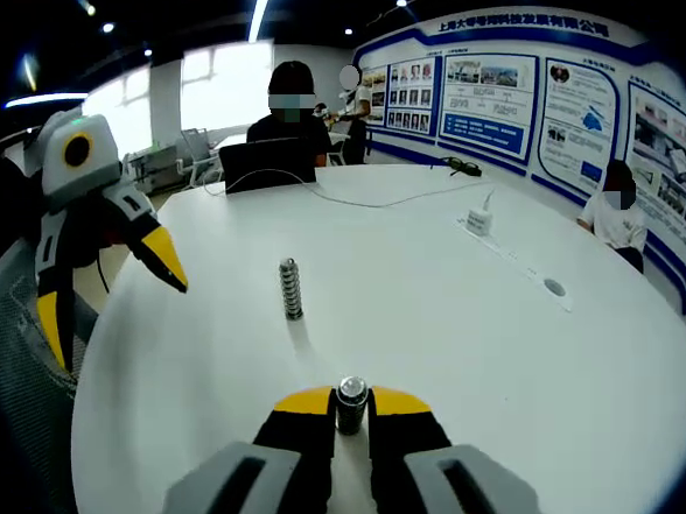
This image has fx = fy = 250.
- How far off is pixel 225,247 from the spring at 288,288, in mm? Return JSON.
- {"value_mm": 180}
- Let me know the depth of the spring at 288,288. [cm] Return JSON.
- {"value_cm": 19.2}
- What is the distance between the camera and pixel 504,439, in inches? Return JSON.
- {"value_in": 4.2}
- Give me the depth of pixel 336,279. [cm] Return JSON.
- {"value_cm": 26.2}
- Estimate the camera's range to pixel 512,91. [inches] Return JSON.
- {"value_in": 54.3}
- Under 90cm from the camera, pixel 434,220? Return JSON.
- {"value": true}
